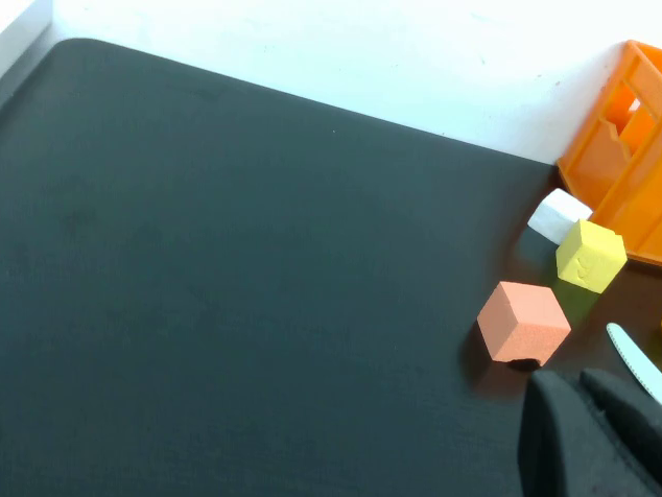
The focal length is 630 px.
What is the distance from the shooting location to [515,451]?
1.177 ft

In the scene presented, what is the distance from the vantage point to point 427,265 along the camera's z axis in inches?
18.33

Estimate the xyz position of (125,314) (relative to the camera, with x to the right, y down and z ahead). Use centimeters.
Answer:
(-11.4, 3.7, 35.0)

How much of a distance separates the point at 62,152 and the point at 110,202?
0.199ft

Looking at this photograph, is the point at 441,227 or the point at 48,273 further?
the point at 441,227

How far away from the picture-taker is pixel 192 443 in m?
0.303

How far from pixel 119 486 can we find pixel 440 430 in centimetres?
17.2

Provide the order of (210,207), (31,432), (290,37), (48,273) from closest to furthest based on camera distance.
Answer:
(31,432)
(48,273)
(210,207)
(290,37)

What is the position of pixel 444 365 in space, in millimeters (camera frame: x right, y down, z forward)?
(71, 73, 393)

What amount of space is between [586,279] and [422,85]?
238 mm

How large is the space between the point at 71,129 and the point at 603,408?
452mm

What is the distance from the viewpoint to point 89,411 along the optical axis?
30.0cm

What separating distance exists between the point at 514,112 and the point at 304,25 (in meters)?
0.219

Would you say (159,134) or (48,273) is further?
(159,134)

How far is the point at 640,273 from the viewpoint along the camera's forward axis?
54.8cm

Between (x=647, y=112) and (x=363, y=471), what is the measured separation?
407mm

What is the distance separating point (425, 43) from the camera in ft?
1.905

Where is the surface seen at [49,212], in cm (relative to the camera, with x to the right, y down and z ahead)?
(-17.5, -2.2, 39.4)

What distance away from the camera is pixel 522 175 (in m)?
0.621

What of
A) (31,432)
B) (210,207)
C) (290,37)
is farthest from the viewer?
(290,37)

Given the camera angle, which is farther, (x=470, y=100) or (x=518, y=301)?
(x=470, y=100)

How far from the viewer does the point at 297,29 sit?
0.576 metres

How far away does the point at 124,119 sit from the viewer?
49.8 centimetres
